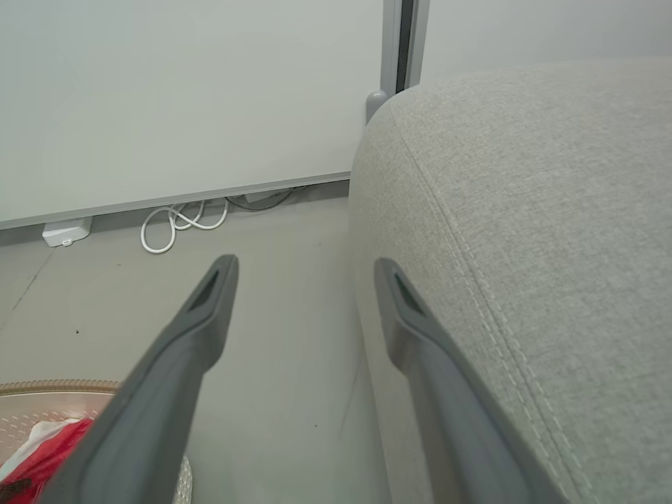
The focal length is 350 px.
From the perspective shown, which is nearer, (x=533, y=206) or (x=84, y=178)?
(x=533, y=206)

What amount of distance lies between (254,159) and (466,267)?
56.4 cm

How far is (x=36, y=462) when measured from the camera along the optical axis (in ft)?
0.947

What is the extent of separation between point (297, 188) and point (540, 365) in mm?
727

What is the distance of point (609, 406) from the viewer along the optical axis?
0.402ft

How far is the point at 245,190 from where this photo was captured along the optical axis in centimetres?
70.8

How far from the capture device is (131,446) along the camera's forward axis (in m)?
0.053

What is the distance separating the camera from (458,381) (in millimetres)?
67

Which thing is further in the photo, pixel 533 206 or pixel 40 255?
pixel 40 255

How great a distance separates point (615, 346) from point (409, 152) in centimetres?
19.2

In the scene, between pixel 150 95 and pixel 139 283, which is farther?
pixel 139 283

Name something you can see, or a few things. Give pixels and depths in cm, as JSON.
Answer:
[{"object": "seat", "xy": [563, 209], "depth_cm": 18.3}, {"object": "small white box", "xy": [67, 232], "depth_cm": 70.1}]

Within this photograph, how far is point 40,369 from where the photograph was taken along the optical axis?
1.629ft

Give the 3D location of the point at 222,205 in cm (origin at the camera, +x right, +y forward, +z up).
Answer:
(-26.8, 78.0, 10.9)

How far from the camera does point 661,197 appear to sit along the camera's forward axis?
175 mm

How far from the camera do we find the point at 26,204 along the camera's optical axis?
2.102ft

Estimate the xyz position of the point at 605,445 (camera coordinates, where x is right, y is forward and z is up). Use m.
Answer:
(0.091, 0.117, -0.065)

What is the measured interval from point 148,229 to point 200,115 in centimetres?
30.2
